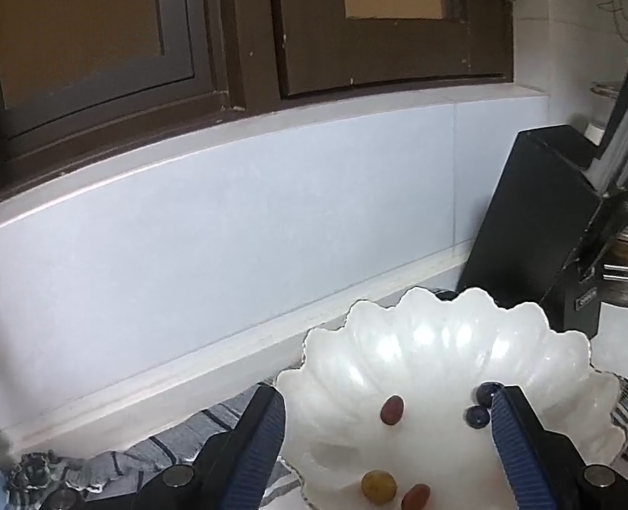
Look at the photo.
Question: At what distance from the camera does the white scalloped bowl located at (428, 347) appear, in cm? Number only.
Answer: 40.9

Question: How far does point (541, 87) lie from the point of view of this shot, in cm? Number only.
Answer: 50.8

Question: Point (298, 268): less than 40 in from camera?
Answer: Yes.

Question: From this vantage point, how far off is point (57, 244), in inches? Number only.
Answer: 12.2

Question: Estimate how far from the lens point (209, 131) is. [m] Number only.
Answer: 0.380

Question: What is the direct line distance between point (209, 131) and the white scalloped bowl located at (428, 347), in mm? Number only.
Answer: 302

